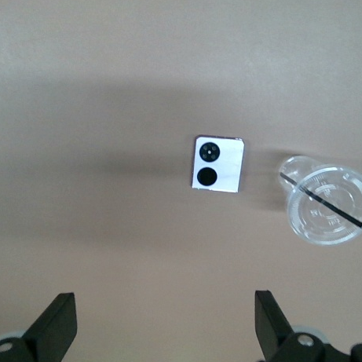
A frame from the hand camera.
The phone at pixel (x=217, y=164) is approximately 7.7 cm in width.
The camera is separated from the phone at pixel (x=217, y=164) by 48.6 cm.
